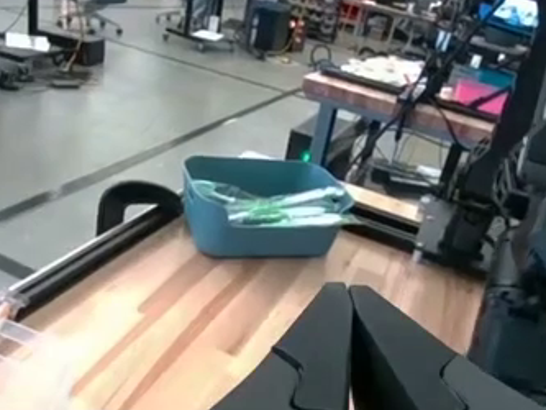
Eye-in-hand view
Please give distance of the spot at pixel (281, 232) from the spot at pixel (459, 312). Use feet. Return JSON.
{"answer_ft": 0.8}
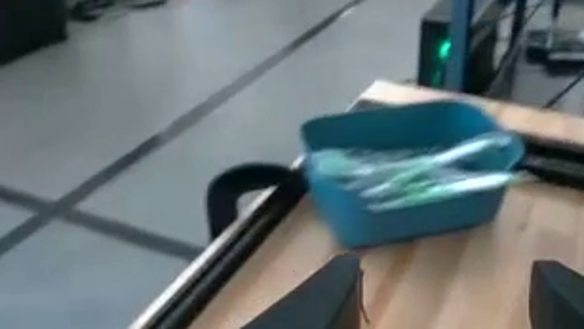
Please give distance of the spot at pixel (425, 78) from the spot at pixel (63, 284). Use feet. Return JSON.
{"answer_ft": 4.7}
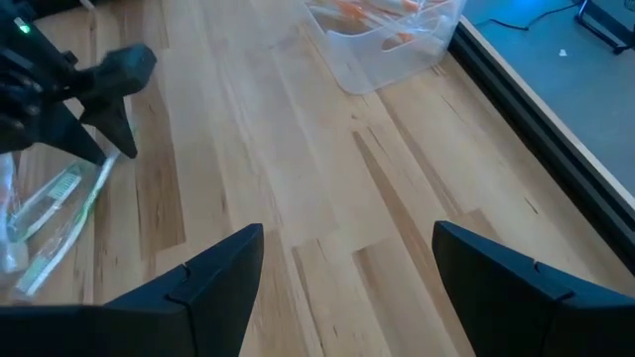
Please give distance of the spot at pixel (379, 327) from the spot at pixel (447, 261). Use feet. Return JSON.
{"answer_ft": 0.5}
